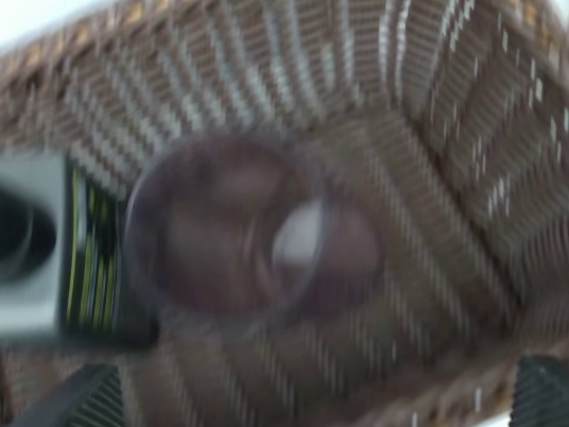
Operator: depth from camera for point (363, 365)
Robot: I'd say 27.6 cm.
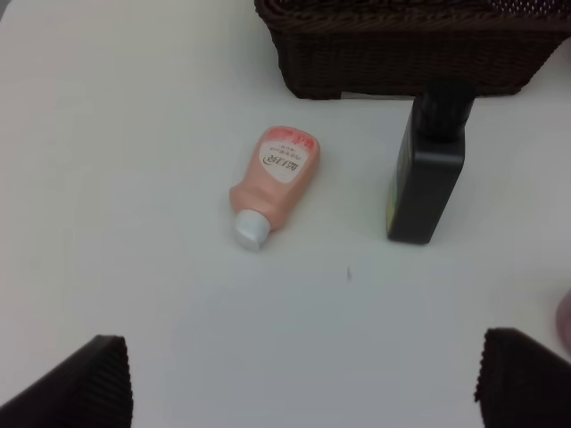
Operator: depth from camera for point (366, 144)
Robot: I'd say 49.6 cm.
